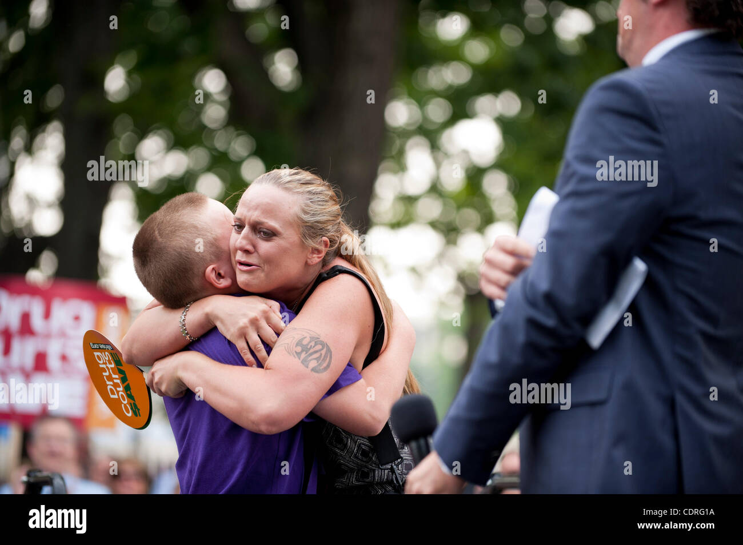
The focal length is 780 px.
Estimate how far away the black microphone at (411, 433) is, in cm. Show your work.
Opposite edges: (415, 393), (415, 465)
Real size parallel to the image plane: about 18.2 cm
Apparent size = 465 - 393 = 72 px
Depth = focal length * real size / apparent size = 780 * 18.2 / 72 = 197.2 cm
